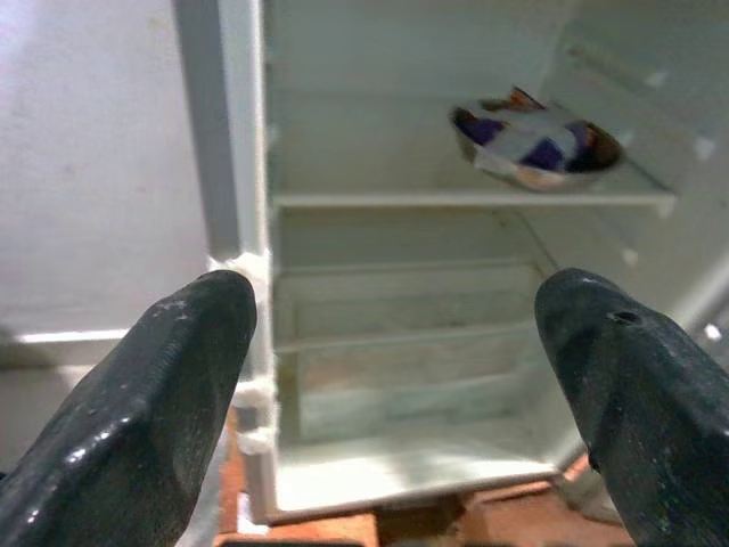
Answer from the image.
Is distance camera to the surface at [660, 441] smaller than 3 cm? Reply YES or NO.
NO
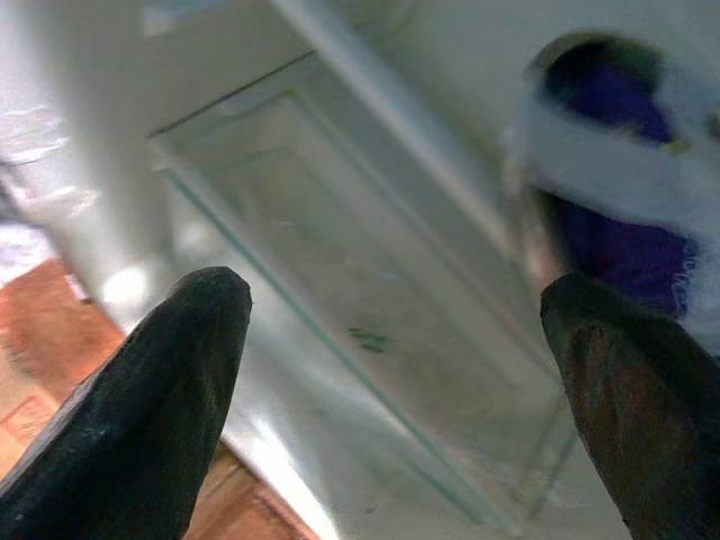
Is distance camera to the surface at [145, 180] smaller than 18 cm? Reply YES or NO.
NO
